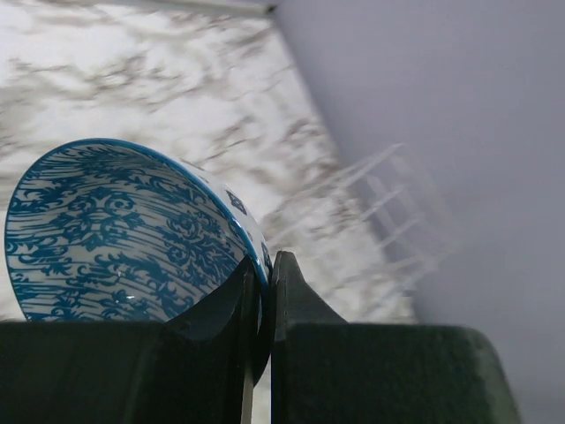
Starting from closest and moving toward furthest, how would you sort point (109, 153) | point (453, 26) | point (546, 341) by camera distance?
point (109, 153) < point (453, 26) < point (546, 341)

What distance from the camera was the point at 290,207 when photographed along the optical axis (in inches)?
22.00

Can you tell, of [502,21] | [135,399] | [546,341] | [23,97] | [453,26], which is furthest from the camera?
[546,341]

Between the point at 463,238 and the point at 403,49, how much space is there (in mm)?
351

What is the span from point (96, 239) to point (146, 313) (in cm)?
4.4

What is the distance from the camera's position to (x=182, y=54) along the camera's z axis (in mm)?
502

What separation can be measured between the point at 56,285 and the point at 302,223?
1.394 ft

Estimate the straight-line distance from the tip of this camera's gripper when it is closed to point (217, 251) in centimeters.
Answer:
2.5

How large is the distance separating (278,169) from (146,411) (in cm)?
54.3

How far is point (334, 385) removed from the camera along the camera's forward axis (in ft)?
0.100

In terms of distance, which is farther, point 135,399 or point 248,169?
point 248,169

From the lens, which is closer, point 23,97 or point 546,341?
point 23,97

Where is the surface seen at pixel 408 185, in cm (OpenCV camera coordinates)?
(23.5, -5.9, 66.3)

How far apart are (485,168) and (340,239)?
0.878ft

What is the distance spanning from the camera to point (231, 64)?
1.853ft

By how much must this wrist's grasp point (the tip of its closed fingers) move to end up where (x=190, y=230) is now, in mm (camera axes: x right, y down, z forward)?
(-37, -12, 12)

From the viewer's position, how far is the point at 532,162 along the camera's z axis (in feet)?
1.705

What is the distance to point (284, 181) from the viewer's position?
1.857 ft

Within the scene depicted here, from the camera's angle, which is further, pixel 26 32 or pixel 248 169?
pixel 248 169

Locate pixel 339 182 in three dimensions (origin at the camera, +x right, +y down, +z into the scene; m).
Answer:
(0.103, -0.066, 0.666)

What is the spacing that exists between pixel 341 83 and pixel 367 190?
0.217 meters

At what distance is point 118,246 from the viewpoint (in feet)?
0.556

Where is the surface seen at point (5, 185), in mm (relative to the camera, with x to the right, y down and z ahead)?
(-261, -29, 319)

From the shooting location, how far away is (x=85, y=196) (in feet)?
0.518

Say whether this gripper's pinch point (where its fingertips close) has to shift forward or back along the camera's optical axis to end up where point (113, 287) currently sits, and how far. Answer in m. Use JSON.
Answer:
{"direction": "forward", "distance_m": 0.024}

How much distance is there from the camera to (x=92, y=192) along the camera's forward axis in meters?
0.157

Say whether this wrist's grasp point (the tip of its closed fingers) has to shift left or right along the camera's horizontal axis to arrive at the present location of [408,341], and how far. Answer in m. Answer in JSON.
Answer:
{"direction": "right", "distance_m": 0.019}
